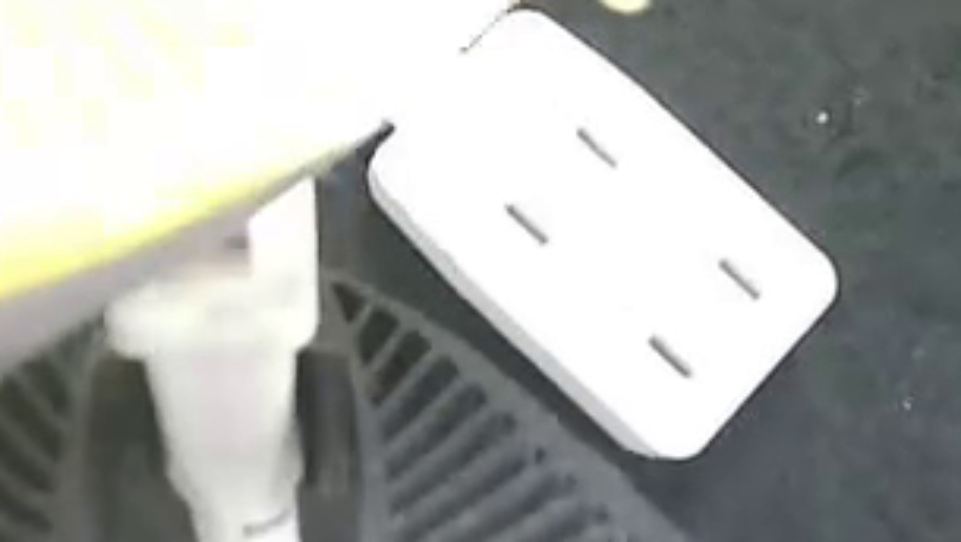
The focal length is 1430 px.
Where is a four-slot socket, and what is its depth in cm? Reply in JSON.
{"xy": [609, 272], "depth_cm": 15.6}
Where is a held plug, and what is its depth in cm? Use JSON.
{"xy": [231, 449], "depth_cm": 11.4}
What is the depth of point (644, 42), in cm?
18.1
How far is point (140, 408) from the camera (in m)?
0.113
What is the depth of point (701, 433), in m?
0.153
